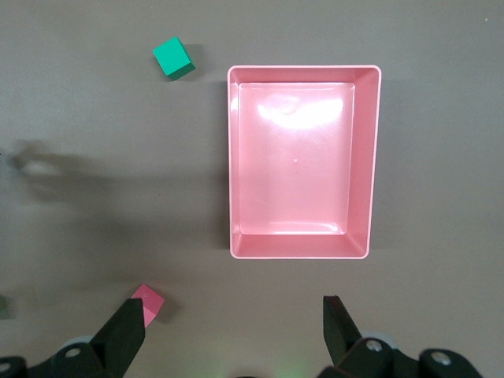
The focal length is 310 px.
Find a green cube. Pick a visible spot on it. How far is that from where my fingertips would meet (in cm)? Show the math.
Where the fingertips would meet: at (233, 301), depth: about 16.4 cm
Green cube: at (174, 59), depth: about 51.9 cm
Forward = object depth - fingertip depth = 51.9 - 16.4 = 35.5 cm
Right of the fingertips: about -12.5 cm
Down from the fingertips: about -28.4 cm
Total distance = sqrt(forward^2 + right^2 + down^2) = sqrt(35.5^2 + (-12.5)^2 + (-28.4)^2) = 47.1 cm
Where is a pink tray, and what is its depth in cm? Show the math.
Location: (303, 122)
Edge pixels: (304, 66), (304, 257)
Size in the image = 257 - 66 = 191 px
Physical size: about 32.6 cm
Distance = focal length * physical size / size in the image = 310 * 32.6 / 191 = 52.9 cm
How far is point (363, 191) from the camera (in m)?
0.54
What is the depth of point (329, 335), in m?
0.14
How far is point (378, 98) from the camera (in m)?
0.48
